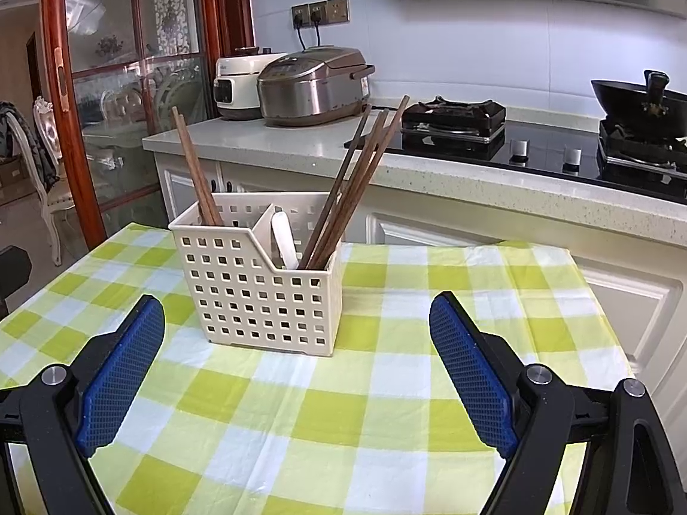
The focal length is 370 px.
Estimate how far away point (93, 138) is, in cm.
117.8
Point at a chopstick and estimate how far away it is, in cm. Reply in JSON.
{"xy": [204, 199], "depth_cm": 37.4}
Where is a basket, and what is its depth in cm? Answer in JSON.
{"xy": [247, 299], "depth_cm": 33.9}
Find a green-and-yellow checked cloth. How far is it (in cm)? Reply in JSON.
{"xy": [247, 464], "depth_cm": 23.9}
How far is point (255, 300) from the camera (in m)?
0.337
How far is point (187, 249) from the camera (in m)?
0.330
